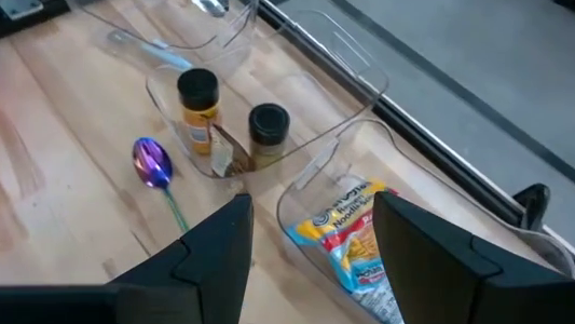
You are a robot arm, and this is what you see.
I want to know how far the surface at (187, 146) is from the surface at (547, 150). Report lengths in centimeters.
177.8 centimeters.

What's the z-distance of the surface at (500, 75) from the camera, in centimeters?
185.6 centimeters.

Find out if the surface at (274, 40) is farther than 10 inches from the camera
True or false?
True.

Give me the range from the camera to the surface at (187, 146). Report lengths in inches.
18.6 inches.

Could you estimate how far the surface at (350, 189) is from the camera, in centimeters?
46.0 centimeters.

